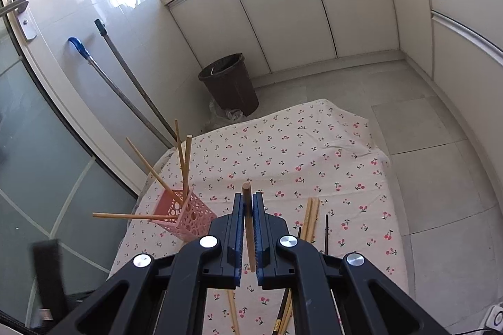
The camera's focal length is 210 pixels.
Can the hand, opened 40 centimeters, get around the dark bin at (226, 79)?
yes
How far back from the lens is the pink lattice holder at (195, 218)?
around 36.3 centimeters
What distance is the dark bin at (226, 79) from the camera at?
around 99.1 centimeters
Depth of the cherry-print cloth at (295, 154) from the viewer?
around 44.9 centimeters
